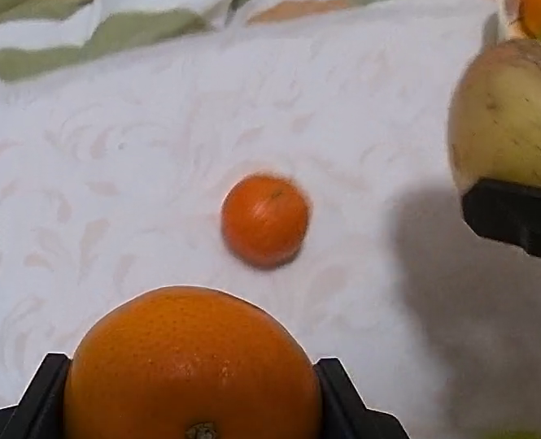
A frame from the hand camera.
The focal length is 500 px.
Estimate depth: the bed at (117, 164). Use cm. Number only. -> 22.1
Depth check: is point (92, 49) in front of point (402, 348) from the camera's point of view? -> nope
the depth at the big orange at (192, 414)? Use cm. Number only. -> 8.4
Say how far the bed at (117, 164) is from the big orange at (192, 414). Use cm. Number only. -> 16.0
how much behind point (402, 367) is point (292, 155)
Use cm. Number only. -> 4.2
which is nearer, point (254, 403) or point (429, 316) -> point (254, 403)
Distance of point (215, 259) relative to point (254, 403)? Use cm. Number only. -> 12.2
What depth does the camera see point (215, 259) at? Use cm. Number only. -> 20.8
